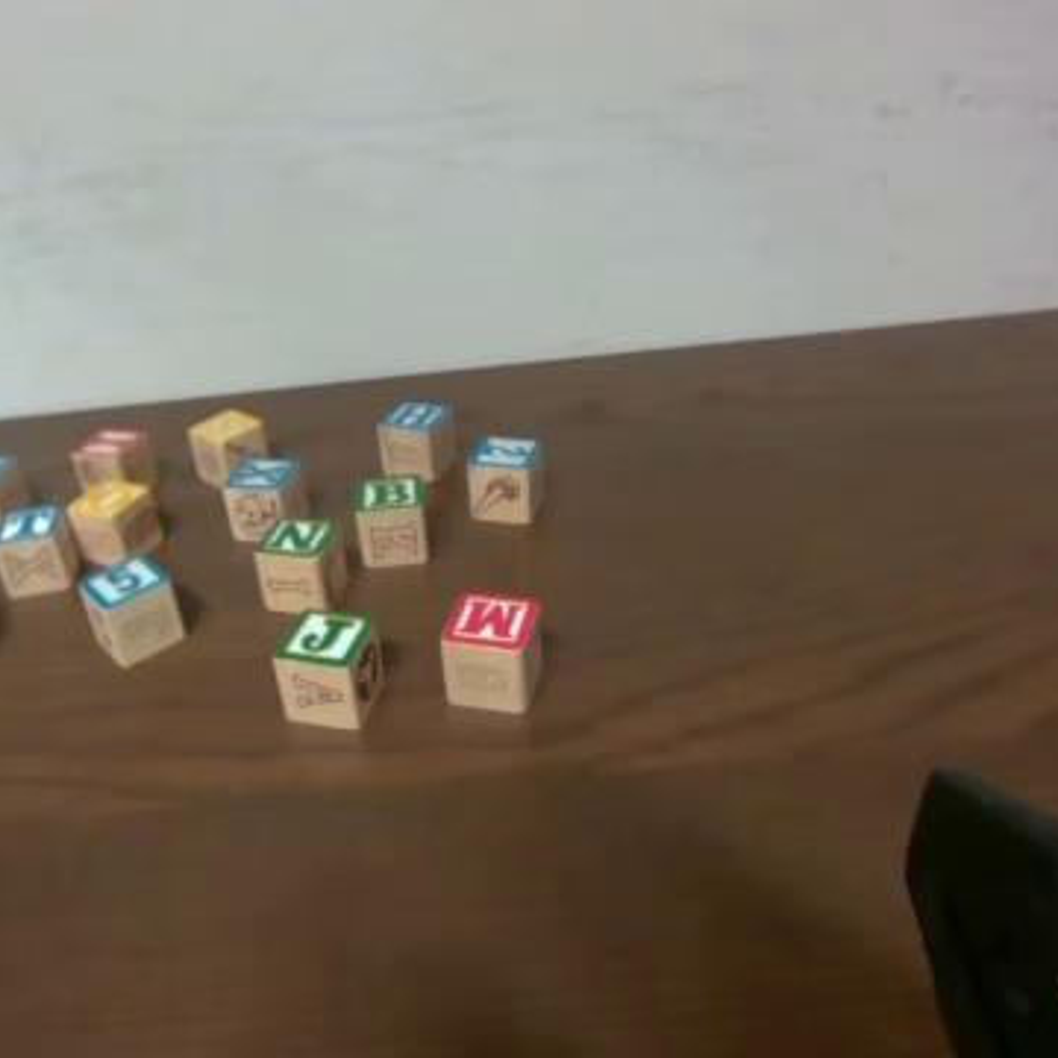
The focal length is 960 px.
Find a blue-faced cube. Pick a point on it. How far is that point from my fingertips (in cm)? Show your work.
Where the fingertips would meet: at (405, 875), depth ≈ 9.5 cm
Blue-faced cube: at (133, 612), depth ≈ 38.1 cm
Ahead = object depth - fingertip depth = 38.1 - 9.5 = 28.6 cm
Right of the fingertips ≈ -10.9 cm
Down from the fingertips ≈ 0.0 cm
Straight-line distance = sqrt(ahead^2 + right^2 + down^2) = sqrt(28.6^2 + (-10.9)^2 + 0.0^2) = 30.6 cm
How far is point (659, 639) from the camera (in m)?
0.37
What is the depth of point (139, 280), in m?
0.58
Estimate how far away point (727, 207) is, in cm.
56.1
